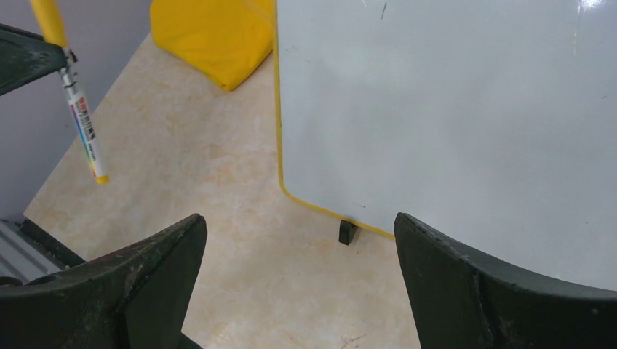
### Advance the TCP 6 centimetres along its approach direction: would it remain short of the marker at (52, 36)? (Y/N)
Y

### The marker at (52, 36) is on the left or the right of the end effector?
left

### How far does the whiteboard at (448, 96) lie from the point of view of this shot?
~24 centimetres

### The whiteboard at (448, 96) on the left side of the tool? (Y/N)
N

